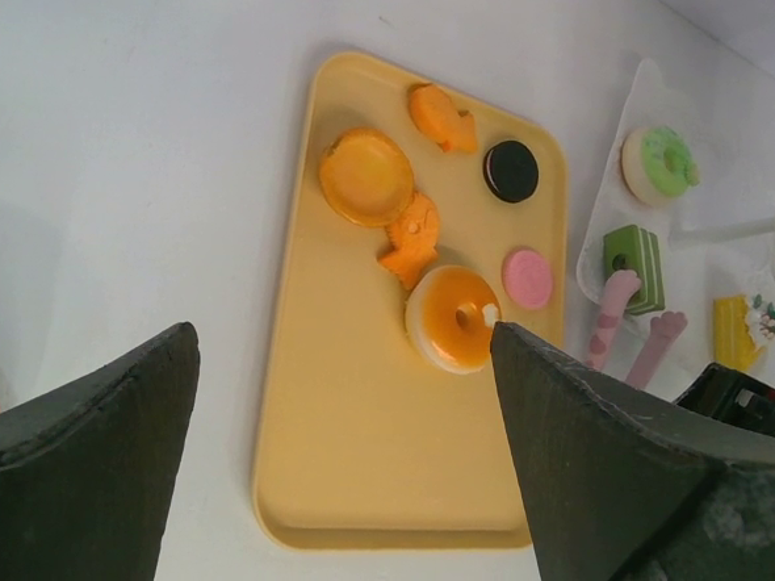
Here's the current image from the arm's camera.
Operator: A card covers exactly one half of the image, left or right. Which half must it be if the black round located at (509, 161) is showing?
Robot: left
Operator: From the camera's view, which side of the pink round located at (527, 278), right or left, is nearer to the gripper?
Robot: left
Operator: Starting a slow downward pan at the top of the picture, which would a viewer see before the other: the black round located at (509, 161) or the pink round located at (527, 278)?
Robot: the black round
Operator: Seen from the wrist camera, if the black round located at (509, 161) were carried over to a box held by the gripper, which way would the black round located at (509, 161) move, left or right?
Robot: left
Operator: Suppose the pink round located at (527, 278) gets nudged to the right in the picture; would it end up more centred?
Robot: no
